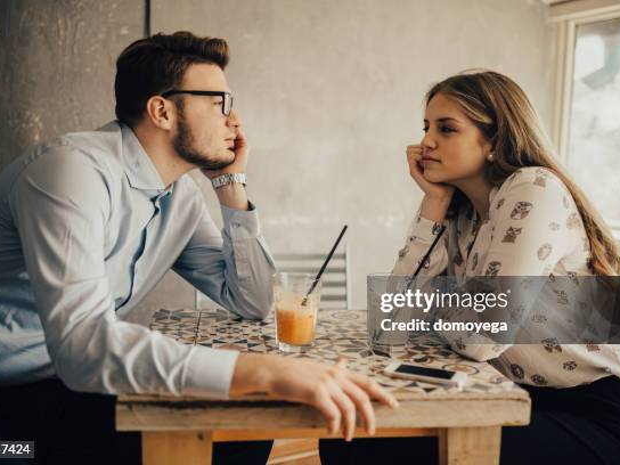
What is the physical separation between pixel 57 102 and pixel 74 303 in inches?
74.2

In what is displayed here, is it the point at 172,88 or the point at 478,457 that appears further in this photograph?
the point at 172,88

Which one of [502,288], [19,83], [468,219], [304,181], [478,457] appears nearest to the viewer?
[478,457]

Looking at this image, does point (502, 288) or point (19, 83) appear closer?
point (502, 288)

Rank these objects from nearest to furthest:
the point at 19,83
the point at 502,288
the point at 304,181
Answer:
1. the point at 502,288
2. the point at 19,83
3. the point at 304,181

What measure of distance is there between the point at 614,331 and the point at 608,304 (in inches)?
2.5

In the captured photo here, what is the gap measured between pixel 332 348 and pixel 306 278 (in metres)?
0.15

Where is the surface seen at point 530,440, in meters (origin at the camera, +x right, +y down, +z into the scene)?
(0.45, 0.42, 1.32)

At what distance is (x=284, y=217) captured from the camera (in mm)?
3200

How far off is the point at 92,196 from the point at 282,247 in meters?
1.99

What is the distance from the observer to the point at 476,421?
3.54 feet

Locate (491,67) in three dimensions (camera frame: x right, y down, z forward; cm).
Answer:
(97, -88, 350)

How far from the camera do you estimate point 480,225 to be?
1792mm

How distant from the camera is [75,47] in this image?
2751 mm

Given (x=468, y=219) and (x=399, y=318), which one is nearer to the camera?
(x=399, y=318)

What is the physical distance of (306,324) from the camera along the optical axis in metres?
1.33

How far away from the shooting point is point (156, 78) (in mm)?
1623

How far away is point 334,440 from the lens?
1684 mm

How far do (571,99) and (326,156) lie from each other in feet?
4.68

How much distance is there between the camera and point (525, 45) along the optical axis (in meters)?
3.55

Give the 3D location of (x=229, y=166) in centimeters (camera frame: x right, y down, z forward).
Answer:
(-22, -18, 182)

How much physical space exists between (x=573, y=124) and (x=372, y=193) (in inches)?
47.2

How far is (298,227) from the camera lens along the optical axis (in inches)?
127
